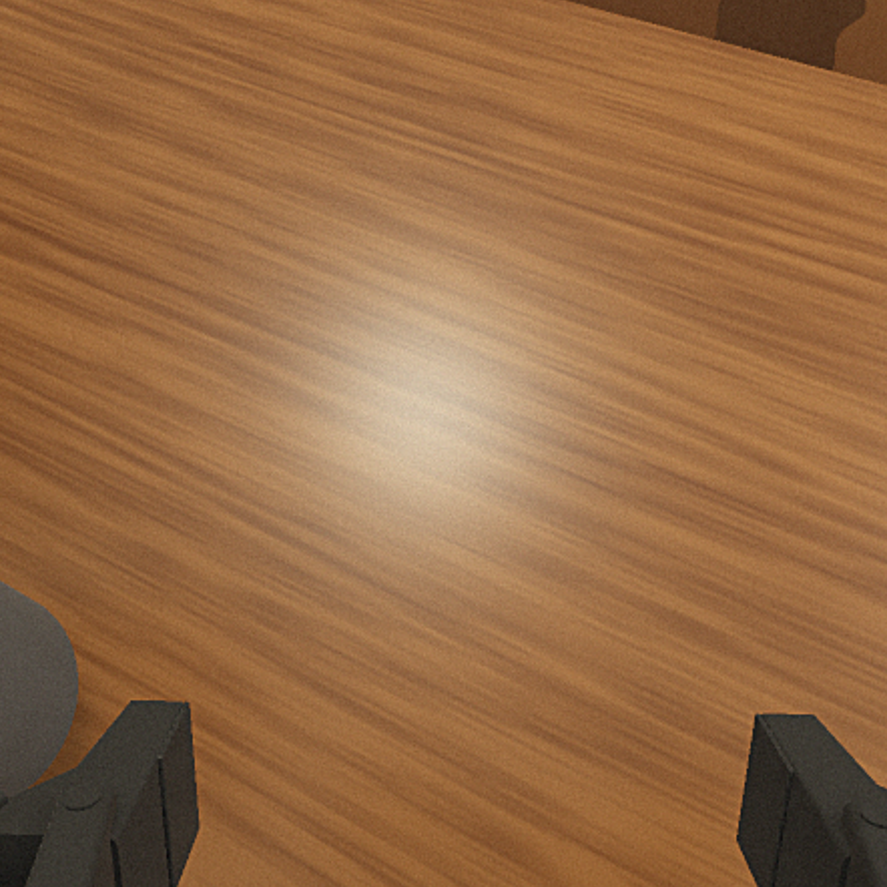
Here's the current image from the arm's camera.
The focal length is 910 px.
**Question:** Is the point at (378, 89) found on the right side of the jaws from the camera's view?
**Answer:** nope

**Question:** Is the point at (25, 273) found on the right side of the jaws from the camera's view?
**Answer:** nope

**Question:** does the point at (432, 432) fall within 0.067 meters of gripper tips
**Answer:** nope

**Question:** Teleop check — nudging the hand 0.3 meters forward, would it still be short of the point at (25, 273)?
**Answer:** nope

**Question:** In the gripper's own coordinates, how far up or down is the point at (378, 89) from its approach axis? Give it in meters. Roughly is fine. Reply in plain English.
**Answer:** Should be 0.12 meters up.

